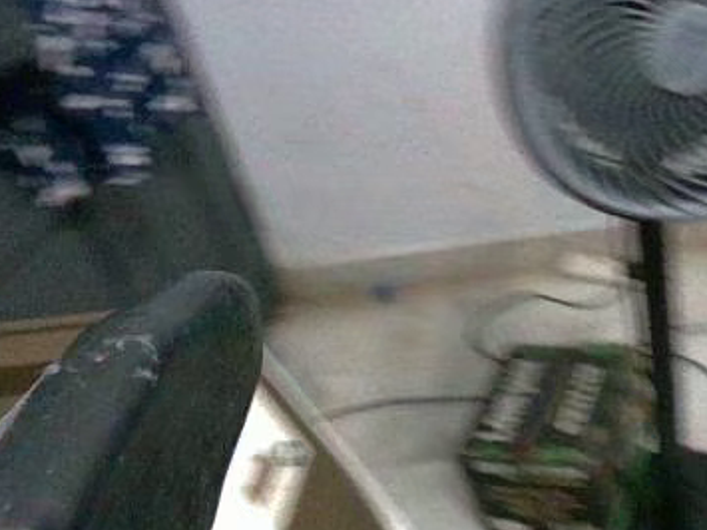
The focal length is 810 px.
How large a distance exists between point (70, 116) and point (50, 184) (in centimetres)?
8.9

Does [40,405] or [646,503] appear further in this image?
[646,503]

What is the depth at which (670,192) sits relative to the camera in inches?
23.05

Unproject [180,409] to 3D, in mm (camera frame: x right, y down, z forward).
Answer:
(-16, 13, 78)

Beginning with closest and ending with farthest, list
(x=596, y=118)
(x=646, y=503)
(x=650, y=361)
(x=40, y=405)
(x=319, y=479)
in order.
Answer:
(x=40, y=405) < (x=319, y=479) < (x=596, y=118) < (x=650, y=361) < (x=646, y=503)

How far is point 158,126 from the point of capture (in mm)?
1151

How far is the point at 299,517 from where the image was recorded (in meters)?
0.367

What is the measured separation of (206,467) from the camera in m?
0.087

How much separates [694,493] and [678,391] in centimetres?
23.5

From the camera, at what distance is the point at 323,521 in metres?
0.383

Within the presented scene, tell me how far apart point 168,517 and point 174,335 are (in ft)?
0.054

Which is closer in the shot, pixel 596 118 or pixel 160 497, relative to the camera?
pixel 160 497

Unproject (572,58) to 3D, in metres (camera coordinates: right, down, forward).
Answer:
(0.155, -0.147, 0.561)

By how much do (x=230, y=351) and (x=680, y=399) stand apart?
0.842 metres

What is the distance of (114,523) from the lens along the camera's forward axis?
6.5 cm

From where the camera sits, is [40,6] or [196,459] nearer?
[196,459]

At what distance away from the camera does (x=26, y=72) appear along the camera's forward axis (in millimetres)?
919

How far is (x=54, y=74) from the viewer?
3.027 feet

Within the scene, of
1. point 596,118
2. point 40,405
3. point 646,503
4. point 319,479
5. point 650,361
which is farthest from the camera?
point 646,503

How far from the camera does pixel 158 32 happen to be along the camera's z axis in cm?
115.0

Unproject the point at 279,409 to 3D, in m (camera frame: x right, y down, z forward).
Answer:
(-0.033, 0.067, 0.385)

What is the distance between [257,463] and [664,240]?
521mm

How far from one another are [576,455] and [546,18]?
1.846 feet
